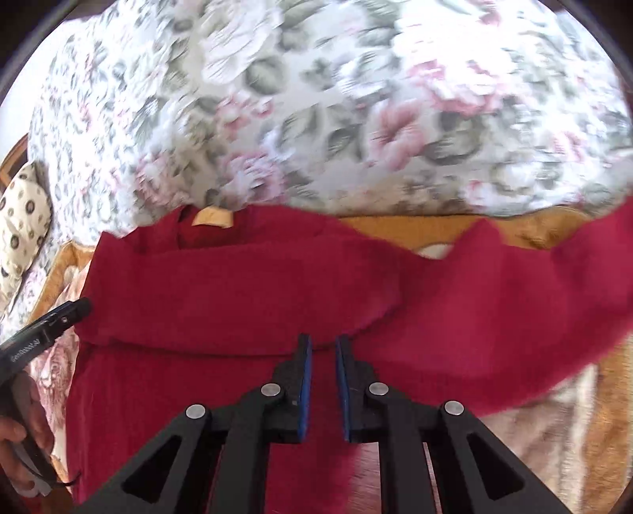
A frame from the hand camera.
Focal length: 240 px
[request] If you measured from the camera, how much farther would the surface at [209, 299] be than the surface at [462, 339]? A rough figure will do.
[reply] 0.06 meters.
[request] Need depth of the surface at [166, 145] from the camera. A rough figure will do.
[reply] 0.22 meters.
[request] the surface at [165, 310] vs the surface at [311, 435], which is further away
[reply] The surface at [165, 310].
